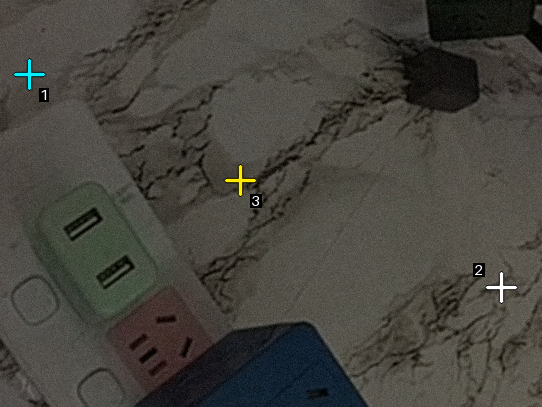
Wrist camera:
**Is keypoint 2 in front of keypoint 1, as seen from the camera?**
no

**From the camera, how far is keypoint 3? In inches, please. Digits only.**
12.0

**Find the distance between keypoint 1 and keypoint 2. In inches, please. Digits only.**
11.2

